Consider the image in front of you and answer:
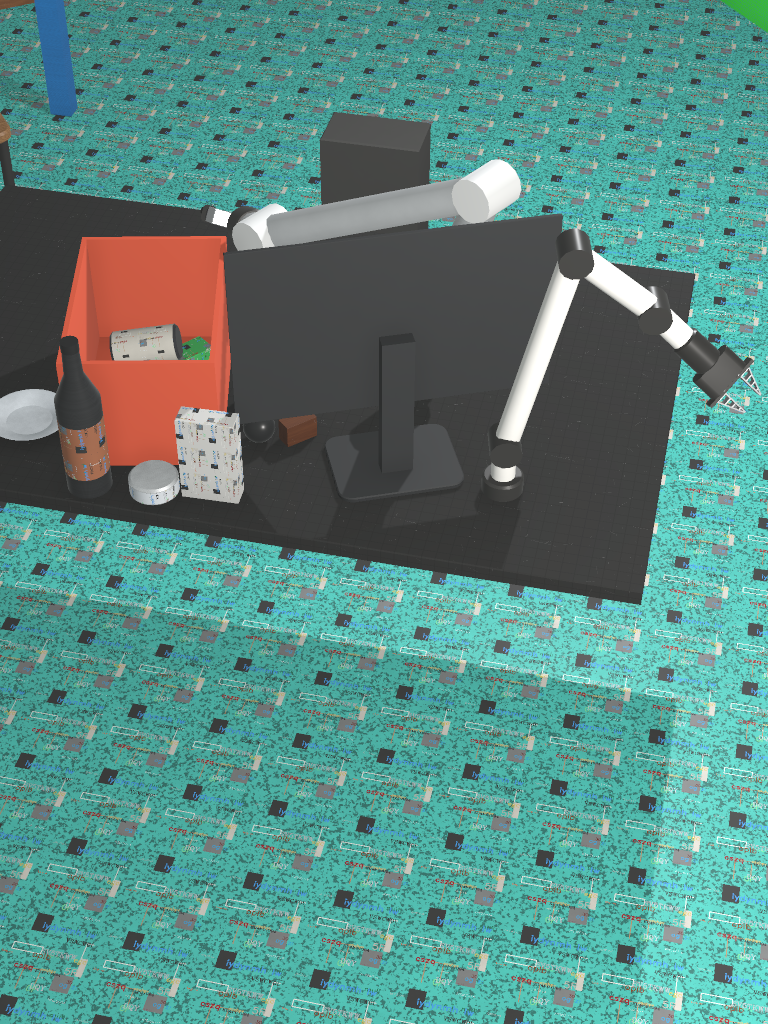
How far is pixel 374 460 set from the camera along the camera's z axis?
9.585 feet

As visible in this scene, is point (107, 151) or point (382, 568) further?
point (107, 151)

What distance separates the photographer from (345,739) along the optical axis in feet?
11.308

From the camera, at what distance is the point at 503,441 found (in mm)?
2779

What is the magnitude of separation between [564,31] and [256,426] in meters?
3.327

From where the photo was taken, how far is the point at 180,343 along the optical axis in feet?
10.103

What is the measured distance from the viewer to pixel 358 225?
9.583 feet

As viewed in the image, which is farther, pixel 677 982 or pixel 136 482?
pixel 677 982

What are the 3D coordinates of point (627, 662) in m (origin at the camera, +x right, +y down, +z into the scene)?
(0.520, 0.321, 3.607)

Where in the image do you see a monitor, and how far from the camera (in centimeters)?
(386, 337), 273.2 centimeters

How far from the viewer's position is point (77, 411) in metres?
2.735

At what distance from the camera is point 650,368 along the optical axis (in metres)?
3.135

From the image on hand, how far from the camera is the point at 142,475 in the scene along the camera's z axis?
9.357 ft

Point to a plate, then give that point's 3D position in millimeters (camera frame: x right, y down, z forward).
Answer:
(28,415), at (-635, -172, 3020)

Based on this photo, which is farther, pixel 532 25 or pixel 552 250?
pixel 532 25

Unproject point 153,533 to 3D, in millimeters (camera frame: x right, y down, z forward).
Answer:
(-532, 50, 3903)

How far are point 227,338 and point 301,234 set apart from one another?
23.8 centimetres

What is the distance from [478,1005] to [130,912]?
2.186ft

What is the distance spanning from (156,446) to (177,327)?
0.923 ft
